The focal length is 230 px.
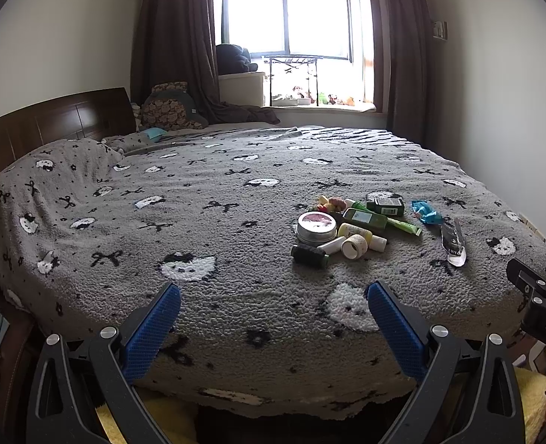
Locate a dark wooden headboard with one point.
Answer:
(51,124)

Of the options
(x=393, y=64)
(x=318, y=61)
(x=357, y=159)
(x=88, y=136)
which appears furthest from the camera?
(x=318, y=61)

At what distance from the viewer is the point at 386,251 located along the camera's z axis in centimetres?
34.0

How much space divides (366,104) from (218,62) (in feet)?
4.312

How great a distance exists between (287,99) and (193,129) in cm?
84.3

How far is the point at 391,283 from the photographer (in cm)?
27.4

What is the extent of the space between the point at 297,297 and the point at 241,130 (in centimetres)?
130.3

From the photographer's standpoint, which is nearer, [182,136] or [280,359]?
[280,359]

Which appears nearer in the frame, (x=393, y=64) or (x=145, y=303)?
(x=145, y=303)

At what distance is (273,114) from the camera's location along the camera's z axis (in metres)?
1.678

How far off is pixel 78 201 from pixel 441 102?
241.9 cm

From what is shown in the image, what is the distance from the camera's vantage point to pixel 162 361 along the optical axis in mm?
237

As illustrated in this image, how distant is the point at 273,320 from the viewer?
25.6cm

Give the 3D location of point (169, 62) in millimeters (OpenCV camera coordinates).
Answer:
(-849, -1284, 1399)

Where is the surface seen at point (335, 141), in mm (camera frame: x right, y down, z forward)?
(292, -372, 997)

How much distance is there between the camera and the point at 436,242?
1.115 feet

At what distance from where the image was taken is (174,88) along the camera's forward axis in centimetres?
149.7

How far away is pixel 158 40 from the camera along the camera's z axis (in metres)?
1.268
